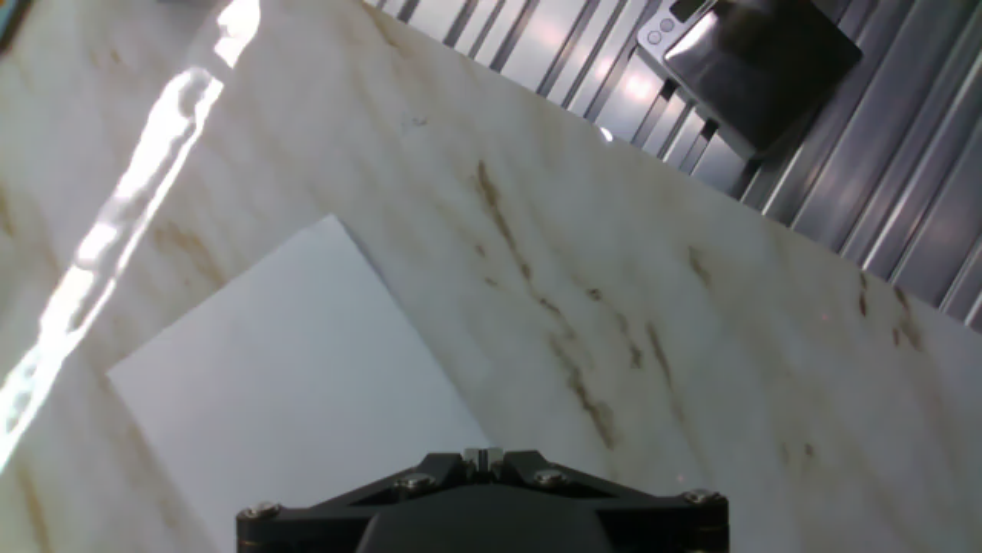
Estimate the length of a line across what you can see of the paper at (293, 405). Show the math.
True span: about 21.4 cm
Endpoints: (176, 484), (411, 327)
Span in pixels = sqrt((411 - 176)^2 + (484 - 327)^2) = 283 px
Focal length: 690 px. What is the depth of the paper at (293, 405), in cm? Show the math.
Distance = focal length * true span / span in pixels = 690 * 21.4 / 283 = 52.2 cm
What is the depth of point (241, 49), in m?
0.535
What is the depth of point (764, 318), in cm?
50.3
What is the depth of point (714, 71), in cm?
49.8
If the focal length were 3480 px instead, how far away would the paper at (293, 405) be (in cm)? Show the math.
Distance = focal length * true span / span in pixels = 3480 * 21.4 / 283 = 263.2 cm
